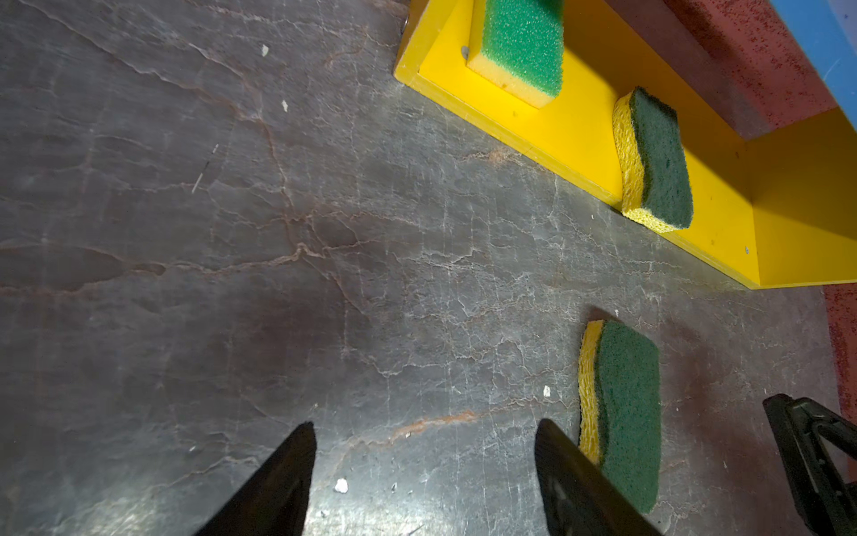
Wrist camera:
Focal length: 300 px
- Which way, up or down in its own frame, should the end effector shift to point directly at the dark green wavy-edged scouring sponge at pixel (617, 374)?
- down
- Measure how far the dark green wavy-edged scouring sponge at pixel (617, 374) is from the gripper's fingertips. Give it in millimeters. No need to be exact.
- 181 mm
